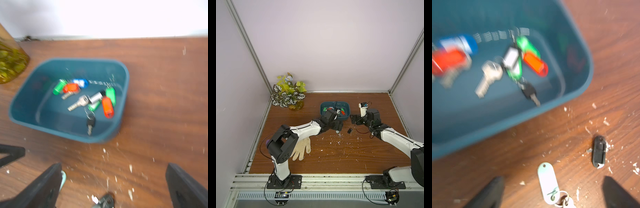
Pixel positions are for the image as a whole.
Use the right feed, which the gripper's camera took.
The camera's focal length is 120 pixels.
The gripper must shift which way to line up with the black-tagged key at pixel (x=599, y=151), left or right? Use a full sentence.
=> The black-tagged key at pixel (x=599, y=151) lies to the gripper's right.
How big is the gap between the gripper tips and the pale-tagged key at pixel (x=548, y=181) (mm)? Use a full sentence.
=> Right now, the pale-tagged key at pixel (x=548, y=181) is 75 mm from the gripper tips.
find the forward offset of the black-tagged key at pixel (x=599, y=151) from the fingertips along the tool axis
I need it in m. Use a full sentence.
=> The black-tagged key at pixel (x=599, y=151) lies ahead of the gripper tips, along the gripper axis, by 0.082 m.
